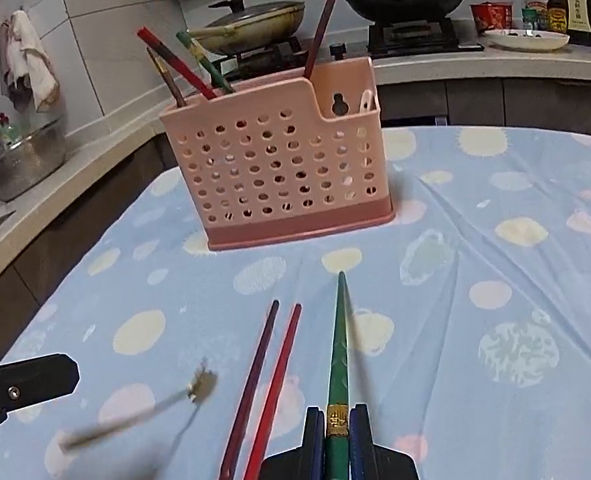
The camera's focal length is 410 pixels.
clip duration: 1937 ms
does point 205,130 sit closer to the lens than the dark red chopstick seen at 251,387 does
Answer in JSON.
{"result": false}

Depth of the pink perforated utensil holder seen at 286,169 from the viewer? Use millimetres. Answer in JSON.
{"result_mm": 353}

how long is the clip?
the clip is 1937 ms long.

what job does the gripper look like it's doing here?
it seems to be picking up chopsticks from the table, probably to put them in the pink holder.

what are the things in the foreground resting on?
a light blue tablecloth with pale spots

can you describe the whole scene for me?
a pink holder full of small holes stands on a spotted blue tablecloth, with a few sticks poking out of it. in front of it are dark red, red and green chopsticks, with black gripper fingers around the green one. behind the table there's a kitchen counter with a stove and pans.

